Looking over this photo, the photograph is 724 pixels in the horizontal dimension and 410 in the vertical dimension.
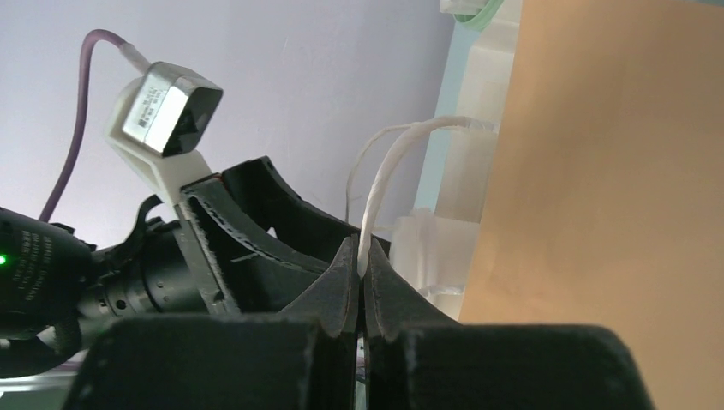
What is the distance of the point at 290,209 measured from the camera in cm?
25.8

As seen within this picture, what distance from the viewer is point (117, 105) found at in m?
0.182

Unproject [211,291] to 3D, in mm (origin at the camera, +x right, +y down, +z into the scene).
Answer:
(-70, 40, 171)

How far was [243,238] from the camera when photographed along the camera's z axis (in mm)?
168

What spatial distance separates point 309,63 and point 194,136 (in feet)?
1.979

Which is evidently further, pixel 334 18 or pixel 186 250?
pixel 334 18

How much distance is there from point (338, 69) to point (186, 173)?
2.092ft

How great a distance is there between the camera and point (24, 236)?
16.8cm

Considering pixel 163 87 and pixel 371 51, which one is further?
pixel 371 51

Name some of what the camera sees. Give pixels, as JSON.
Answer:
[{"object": "white cord handle", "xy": [375, 196]}]

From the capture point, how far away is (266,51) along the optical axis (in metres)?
0.729

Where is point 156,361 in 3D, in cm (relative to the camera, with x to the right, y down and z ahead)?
(-1.7, 1.3, 3.1)

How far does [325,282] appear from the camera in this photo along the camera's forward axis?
9.9 centimetres

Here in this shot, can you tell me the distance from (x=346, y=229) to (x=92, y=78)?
2.114ft

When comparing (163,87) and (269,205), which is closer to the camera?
(163,87)

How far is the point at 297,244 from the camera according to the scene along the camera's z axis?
0.263m

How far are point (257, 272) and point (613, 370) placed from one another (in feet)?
0.539

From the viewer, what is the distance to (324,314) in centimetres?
7.9
